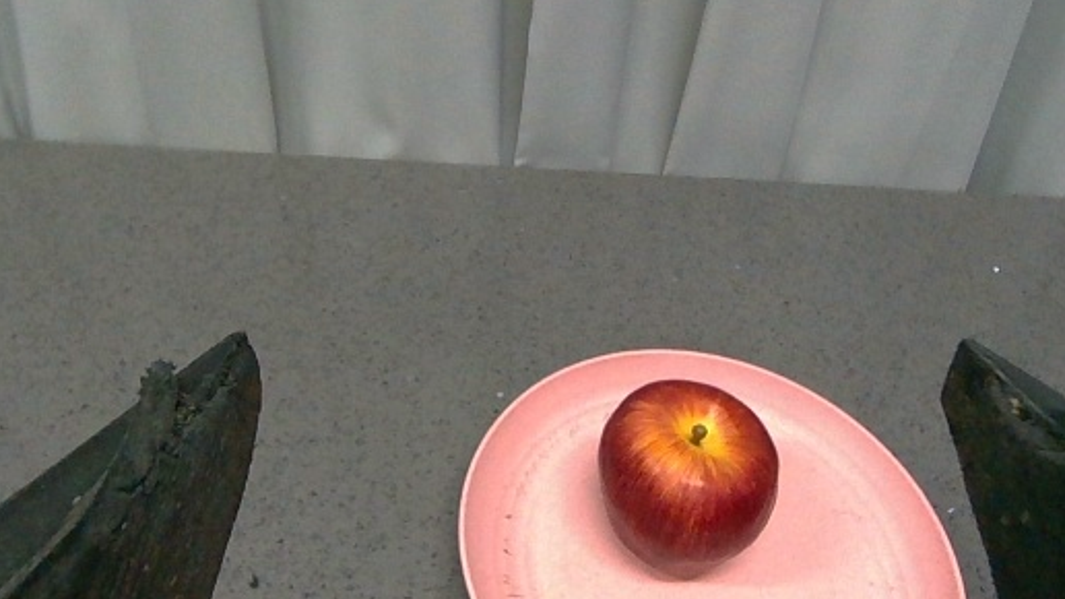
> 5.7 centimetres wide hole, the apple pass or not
no
